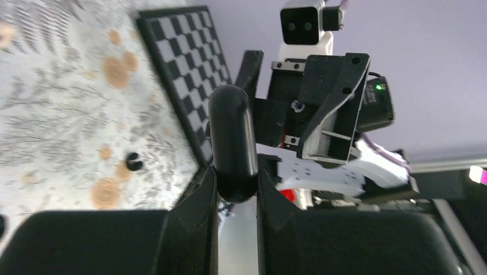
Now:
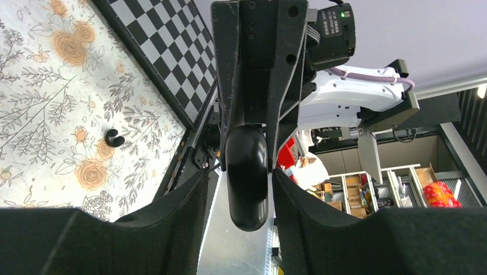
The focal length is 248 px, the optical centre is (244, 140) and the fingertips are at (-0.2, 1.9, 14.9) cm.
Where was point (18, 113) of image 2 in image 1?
[57, 121]
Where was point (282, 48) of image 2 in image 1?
[341, 83]
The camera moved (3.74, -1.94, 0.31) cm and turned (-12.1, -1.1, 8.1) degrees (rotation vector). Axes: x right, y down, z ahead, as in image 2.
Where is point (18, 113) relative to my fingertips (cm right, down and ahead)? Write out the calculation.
Match in image 1: (57, 121)
Lens distortion: small
Without the rotation = (57, 121) rotated by (12.1, 1.1, -8.1) degrees = (55, 95)
Parallax in x = 55 − 18 = 37 px
Pixels from centre = 55 − 244 = -189 px
Depth = (focal length × move right − pixels from centre × move ahead) ÷ parallax = (248 × 3.74 − (-189) × 0.31) ÷ 37 = (927.52 − (-58.59)) ÷ 37 = 986.11 ÷ 37 = 26.7 cm
Right of the camera ≈ -24.7 cm
Down from the camera ≈ -2.9 cm
Offset = (right, down, depth) − fingertips = (-24.7, -2.9, 26.7) − (-0.2, 1.9, 14.9) = (-24.5, -4.8, 11.8) cm
Between the fingers? no
